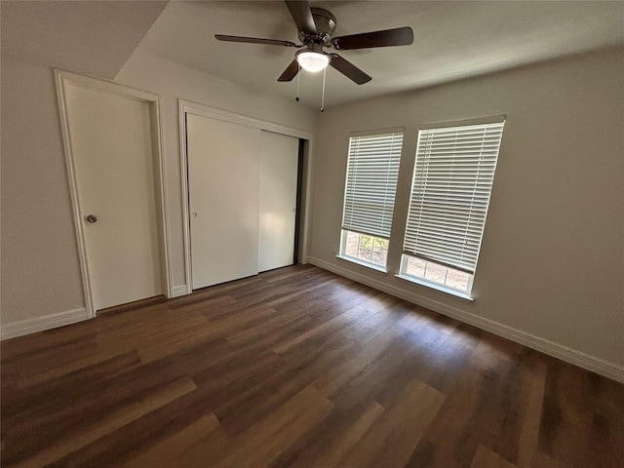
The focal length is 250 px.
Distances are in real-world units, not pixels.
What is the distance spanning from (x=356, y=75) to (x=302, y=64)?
48cm

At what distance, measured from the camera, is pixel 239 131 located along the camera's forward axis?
120 inches

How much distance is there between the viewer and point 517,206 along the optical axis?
2273 mm

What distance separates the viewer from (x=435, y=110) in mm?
2695

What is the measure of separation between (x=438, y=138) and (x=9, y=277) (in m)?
4.09

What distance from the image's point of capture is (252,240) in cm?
348

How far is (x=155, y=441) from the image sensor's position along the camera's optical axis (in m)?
1.30

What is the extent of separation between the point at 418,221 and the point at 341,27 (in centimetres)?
206

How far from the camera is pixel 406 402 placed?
1.64m

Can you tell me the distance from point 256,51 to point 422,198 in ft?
7.33

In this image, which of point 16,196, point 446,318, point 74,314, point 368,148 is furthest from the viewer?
point 368,148

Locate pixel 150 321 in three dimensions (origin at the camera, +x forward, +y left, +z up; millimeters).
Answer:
(2361, 1541, -833)

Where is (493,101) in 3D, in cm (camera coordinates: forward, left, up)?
(232, -171, 124)

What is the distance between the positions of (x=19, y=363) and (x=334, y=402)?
2242 millimetres

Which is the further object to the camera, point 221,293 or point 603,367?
point 221,293

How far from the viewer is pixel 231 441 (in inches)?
52.4

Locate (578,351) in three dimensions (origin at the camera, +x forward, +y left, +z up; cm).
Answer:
(208, -225, -99)

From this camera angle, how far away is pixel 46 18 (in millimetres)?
1298

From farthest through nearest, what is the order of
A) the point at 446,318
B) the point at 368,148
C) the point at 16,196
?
the point at 368,148, the point at 446,318, the point at 16,196

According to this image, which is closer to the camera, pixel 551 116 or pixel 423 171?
pixel 551 116

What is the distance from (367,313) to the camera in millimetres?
2744

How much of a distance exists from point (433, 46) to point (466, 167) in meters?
1.18

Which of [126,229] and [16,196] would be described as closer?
[16,196]
